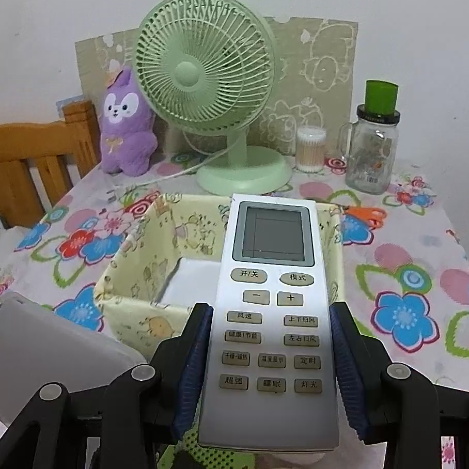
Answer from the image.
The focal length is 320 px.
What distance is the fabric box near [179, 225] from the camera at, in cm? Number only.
35.5
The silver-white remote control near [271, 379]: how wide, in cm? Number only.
4.2
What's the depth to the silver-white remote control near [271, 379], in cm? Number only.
9.5
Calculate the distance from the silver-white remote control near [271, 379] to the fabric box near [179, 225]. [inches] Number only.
11.3
